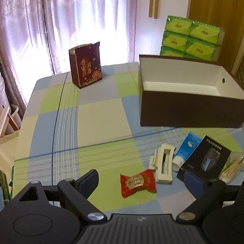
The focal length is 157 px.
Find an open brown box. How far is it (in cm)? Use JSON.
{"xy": [191, 98], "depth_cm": 33.9}
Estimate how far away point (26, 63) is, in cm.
93.6
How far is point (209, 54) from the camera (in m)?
0.532
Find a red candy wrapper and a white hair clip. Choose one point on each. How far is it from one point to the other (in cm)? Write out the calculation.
Red candy wrapper: pixel (138, 183), depth ≈ 28.4 cm
White hair clip: pixel (163, 164), depth ≈ 30.9 cm
Gap across the image ≈ 6.0 cm
Depth gap = 30.9 − 28.4 = 2.5 cm
Distance = √(gap across the image² + depth gap²) = √(6.0² + 2.5²) = 6.5 cm
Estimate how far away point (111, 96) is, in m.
0.487
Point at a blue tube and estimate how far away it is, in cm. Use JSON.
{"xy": [187, 149], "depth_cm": 35.0}
